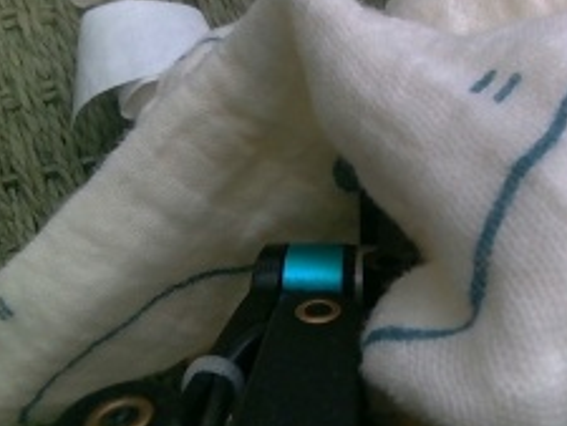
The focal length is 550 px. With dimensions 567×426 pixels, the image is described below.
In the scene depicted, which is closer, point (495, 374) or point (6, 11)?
point (495, 374)

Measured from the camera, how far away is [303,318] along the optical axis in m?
0.07

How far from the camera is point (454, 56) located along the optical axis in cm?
7.2

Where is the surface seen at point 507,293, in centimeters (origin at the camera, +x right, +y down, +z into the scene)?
(2.6, 0.9, 5.9)

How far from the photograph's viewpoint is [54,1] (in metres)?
0.18

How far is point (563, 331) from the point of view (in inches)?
2.22

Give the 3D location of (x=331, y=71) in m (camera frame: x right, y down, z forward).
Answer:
(0.007, -0.020, 0.076)

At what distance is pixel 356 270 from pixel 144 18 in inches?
4.44

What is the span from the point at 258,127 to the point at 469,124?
39 millimetres

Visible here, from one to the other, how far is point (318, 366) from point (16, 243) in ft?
0.42

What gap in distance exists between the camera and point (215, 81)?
0.300 ft

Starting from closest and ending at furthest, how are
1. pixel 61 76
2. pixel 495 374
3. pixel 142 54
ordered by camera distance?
1. pixel 495 374
2. pixel 142 54
3. pixel 61 76

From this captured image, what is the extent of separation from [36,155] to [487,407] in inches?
5.99

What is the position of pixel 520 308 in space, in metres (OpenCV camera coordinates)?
(0.027, 0.011, 0.058)

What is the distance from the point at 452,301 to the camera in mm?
64

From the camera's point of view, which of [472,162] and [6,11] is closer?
[472,162]

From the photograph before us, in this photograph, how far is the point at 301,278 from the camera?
85 mm

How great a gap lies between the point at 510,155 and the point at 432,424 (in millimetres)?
33

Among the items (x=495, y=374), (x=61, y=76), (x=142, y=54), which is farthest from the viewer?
(x=61, y=76)

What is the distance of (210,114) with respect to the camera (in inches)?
3.67

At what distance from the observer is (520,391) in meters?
0.06

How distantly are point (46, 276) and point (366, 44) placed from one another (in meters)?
0.07

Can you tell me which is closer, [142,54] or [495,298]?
[495,298]
